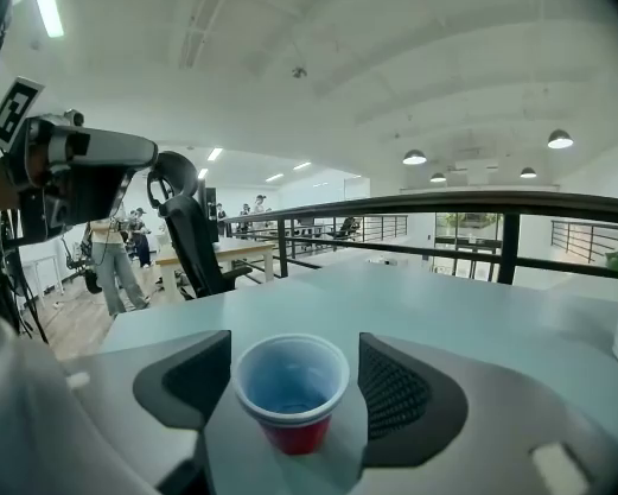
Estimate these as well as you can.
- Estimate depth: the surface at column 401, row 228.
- Approx. 703.0 cm.
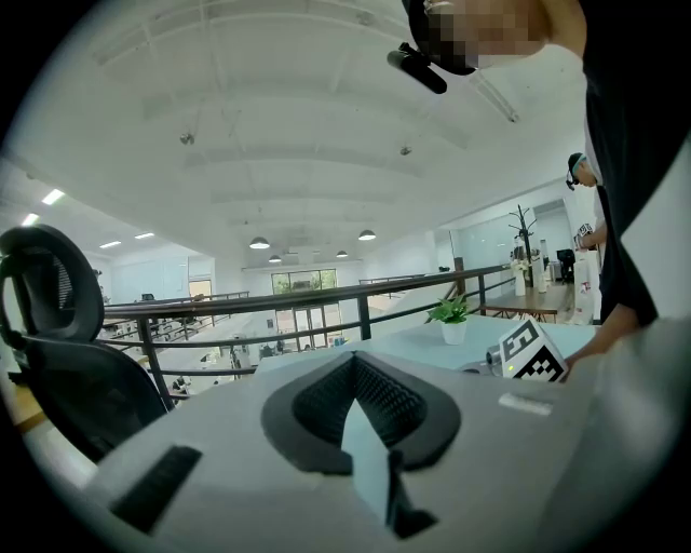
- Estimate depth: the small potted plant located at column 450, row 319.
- Approx. 58.3 cm.
